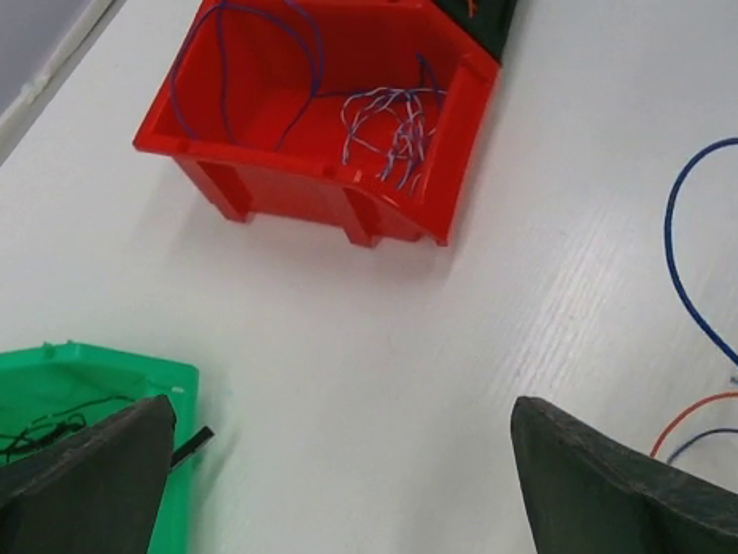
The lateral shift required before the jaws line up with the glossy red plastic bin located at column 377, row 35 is 0.014 m right.
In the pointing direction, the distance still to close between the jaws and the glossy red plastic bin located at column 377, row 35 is 0.280 m.
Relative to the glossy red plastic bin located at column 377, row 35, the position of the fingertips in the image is lower.
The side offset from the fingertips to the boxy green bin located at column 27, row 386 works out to 0.186 m left.
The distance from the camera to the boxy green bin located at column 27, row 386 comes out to 0.351 m.
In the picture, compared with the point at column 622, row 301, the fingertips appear lower.
